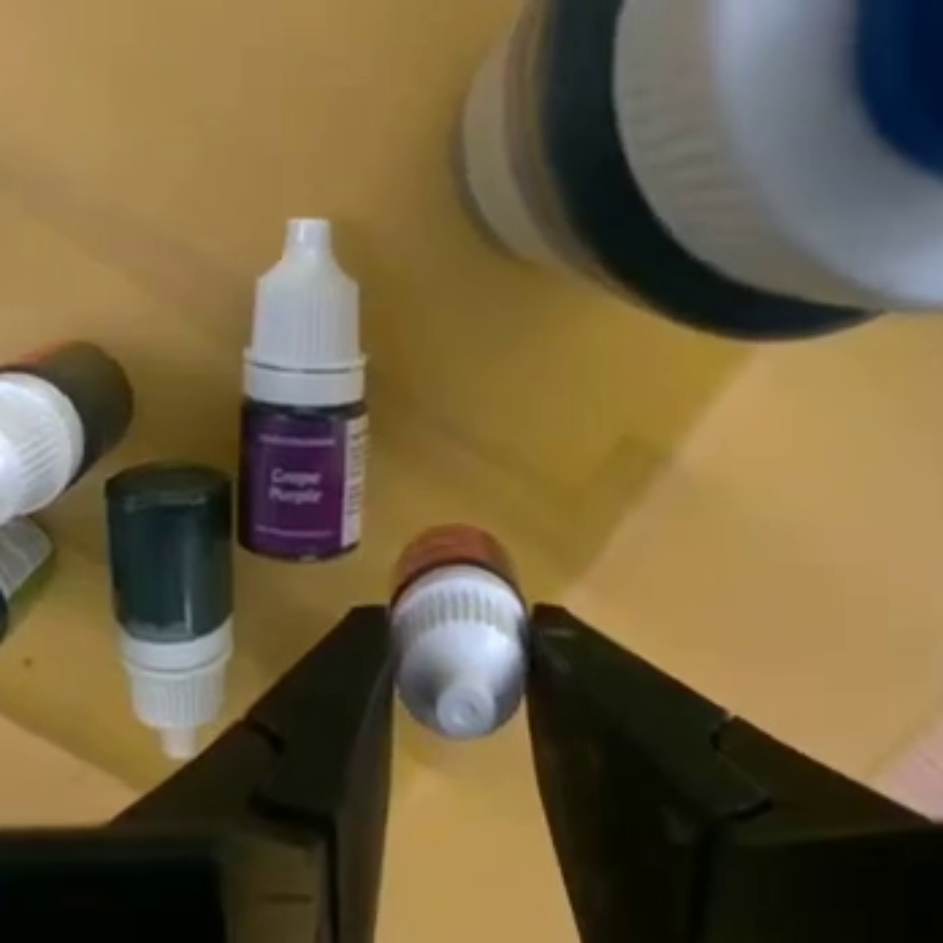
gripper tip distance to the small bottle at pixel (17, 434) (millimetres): 62
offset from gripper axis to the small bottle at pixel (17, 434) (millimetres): left: 56, up: 24
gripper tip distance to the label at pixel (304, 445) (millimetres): 36
